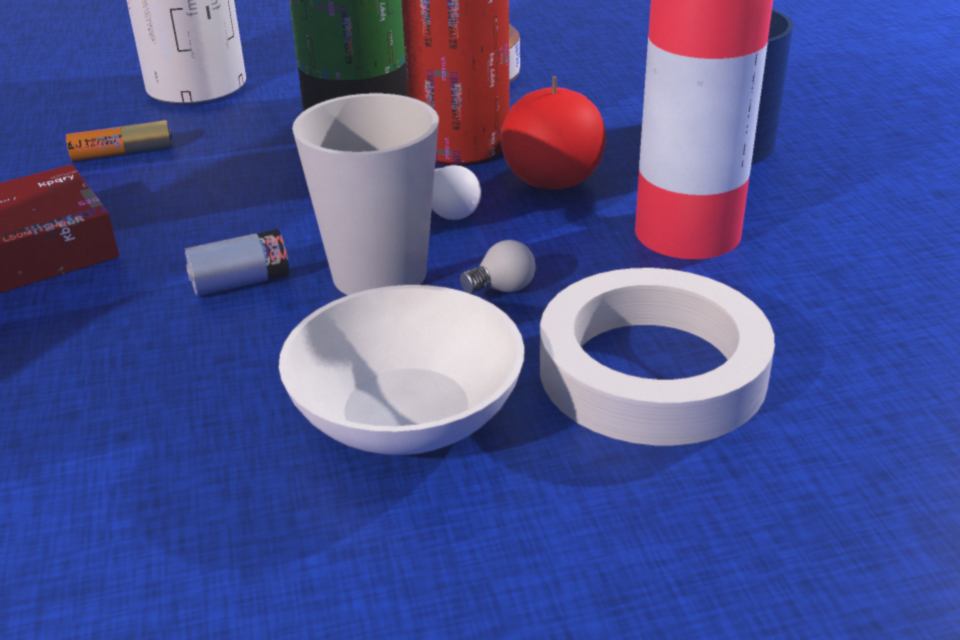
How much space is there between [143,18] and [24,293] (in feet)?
0.845

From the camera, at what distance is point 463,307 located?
50.1 cm

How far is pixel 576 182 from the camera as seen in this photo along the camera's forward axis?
0.643m

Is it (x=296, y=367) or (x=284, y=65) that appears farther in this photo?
(x=284, y=65)

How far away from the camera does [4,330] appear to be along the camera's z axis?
546 mm

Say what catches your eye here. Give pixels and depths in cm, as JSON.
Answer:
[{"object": "bulb", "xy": [455, 192], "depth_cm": 60.9}]

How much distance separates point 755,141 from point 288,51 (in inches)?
15.57

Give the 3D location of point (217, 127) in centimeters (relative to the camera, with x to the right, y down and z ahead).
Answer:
(-18.4, -13.5, 74.6)

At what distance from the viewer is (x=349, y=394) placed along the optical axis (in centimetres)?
49.0

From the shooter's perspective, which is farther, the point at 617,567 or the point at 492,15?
the point at 492,15

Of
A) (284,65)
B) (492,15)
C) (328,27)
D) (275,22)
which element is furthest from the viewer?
(275,22)

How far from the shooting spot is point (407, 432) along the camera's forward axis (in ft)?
1.386

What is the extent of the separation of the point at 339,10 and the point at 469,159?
0.414 feet

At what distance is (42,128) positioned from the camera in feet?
2.464

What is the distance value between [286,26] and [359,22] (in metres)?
0.251

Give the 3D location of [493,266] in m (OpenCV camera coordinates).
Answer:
(0.007, -0.028, 0.548)

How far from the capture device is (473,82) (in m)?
0.653

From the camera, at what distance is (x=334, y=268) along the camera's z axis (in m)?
0.561
